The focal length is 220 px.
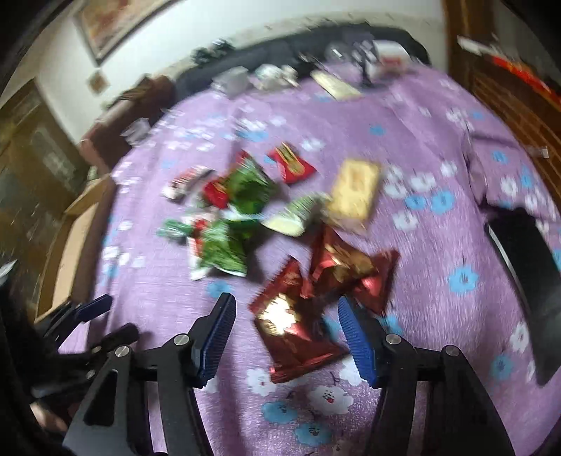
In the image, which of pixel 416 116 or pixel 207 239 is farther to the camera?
pixel 416 116

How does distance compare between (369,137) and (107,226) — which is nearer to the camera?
(369,137)

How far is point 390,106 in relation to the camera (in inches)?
10.31

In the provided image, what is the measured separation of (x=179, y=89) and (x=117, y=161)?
28.86 inches

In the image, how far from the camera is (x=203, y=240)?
17.4 cm

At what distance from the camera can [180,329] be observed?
0.156 metres

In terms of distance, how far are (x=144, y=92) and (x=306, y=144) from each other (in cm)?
162.4

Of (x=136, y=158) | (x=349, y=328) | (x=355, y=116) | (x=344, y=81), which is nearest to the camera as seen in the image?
(x=349, y=328)

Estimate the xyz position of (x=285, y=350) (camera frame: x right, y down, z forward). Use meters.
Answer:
(0.000, 0.062, 0.112)

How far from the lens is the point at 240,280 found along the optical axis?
16.9 cm

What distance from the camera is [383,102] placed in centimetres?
27.2

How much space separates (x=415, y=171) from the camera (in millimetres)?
183

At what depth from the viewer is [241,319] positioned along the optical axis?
0.151 meters

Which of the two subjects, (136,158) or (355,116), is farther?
(136,158)

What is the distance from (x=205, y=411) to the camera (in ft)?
0.370

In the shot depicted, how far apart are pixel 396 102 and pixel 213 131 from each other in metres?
0.327

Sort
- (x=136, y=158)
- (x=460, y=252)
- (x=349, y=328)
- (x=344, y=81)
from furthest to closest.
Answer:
(x=136, y=158)
(x=344, y=81)
(x=460, y=252)
(x=349, y=328)

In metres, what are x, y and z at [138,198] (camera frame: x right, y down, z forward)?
(-0.249, -0.072, 0.296)

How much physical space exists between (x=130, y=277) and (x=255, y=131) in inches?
10.68

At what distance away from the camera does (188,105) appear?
1.850 ft

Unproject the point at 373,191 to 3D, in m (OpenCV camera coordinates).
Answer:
(0.076, -0.044, 0.175)

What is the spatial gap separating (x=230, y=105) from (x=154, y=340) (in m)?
0.493

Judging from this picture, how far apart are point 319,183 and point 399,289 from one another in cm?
12.6
